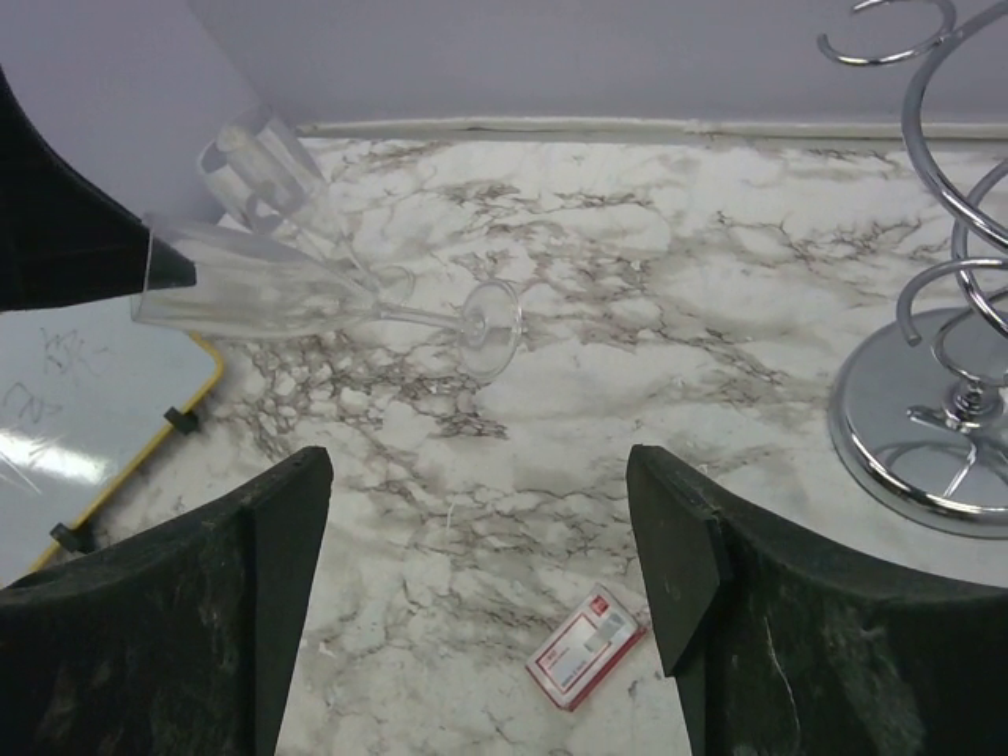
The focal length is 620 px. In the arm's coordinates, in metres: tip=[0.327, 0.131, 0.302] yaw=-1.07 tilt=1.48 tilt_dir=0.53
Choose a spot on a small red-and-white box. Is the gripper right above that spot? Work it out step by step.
Small red-and-white box: pixel (600, 630)
Going straight down, the gripper lands at: (663, 657)
Gap right in the image ≈ -0.034 m
Gap up in the image ≈ 0.016 m
Image right, in the arm's axes = (cos(yaw), sin(yaw)) = (cos(-1.07), sin(-1.07)) = (0.480, -0.877)
Image up, in the arm's axes = (-sin(yaw), cos(yaw)) = (0.877, 0.480)
Move = gap right × image right + gap up × image up = -0.034 × (0.480, -0.877) + 0.016 × (0.877, 0.480) = (-0.002, 0.037) m
Goal = tip + move = (0.327, 0.131) + (-0.002, 0.037) = (0.325, 0.168) m
Distance to move = √((-0.002)² + 0.037²) = 0.037 m
Lined up (within 0.02 m)? 0.037 ≥ 0.02, so no
